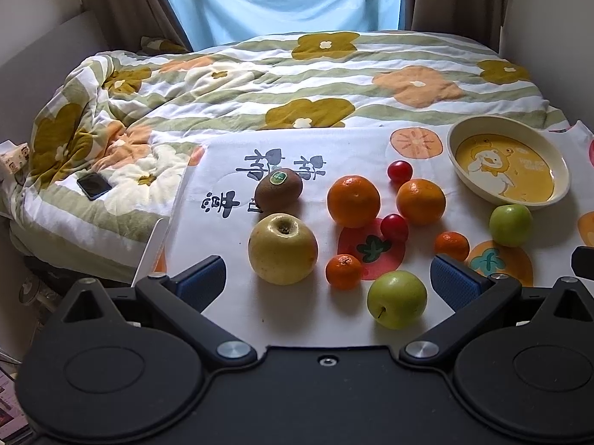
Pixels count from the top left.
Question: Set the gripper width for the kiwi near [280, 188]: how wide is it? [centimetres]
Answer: 4.5 cm.

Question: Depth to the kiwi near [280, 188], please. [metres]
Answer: 0.385 m.

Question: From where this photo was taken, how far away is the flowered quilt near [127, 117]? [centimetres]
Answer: 96.1 cm.

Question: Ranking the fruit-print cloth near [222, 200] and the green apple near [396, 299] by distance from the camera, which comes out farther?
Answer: The fruit-print cloth.

